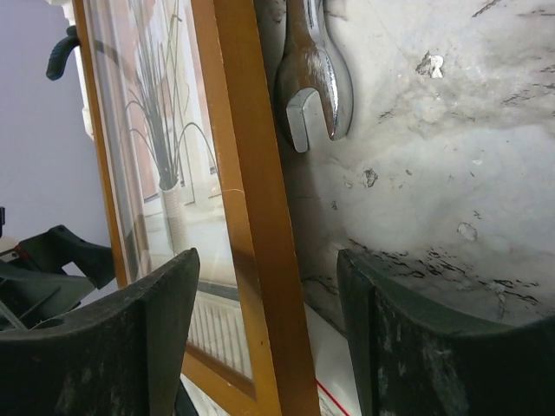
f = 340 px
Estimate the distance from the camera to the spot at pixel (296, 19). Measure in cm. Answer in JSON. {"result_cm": 14.0}
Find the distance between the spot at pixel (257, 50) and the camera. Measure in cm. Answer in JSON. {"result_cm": 14.2}
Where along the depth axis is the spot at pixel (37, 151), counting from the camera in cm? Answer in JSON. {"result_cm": 64.1}
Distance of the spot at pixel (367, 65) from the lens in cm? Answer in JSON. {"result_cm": 12.4}
